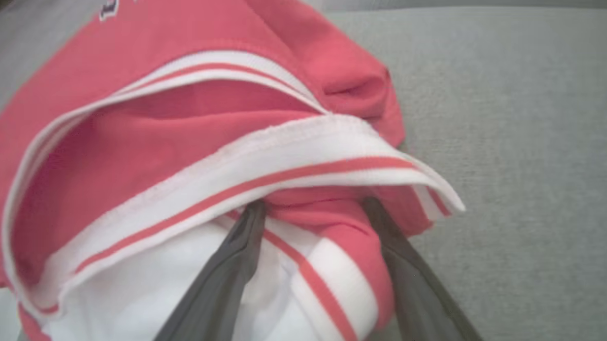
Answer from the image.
What is the Euclidean distance between the spot at column 507, row 301 and the spot at column 225, row 317? I need it in millimetres. Digits only.
Answer:
110
Camera distance of the spot at column 531, row 246? I need it in millimetres. Digits only.
Answer:
103
How far does the spot at column 519, row 211 lie from the point of view of this shot? I need it in millimetres. Digits only.
Answer:
112
Can you see whether the spot at column 86, row 33 or the spot at column 453, row 272 is farther from the camera?
Answer:
spot at column 86, row 33
quick q: the spot at column 225, row 317 farther from cam than the spot at column 558, row 168? (Y/N)
Answer:
N
Work out how far the spot at column 507, row 301 is from the camera's viewpoint. I need it in millimetres. Digits only.
Answer:
95
How far is the spot at column 453, row 272 located from the spot at column 558, row 168? I need it in millimetres. Digits only.
Answer:
83
Find the distance between the spot at column 519, row 211 and the spot at column 86, row 33. I need it in millimetres. Digits only.
Answer:
248
